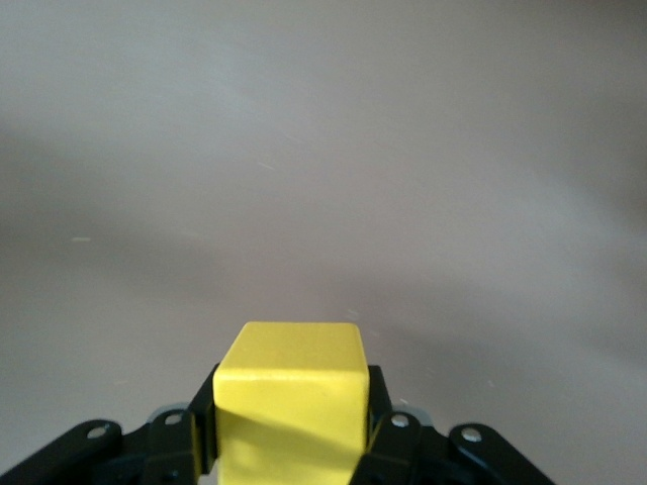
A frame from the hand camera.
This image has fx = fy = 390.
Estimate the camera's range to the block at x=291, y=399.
124 mm
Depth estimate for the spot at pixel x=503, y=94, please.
329 mm
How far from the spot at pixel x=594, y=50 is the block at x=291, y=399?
369 mm
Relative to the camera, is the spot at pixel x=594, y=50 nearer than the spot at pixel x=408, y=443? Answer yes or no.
no
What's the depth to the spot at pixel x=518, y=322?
358 mm
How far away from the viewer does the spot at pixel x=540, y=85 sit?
326 mm
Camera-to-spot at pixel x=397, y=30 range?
326 mm
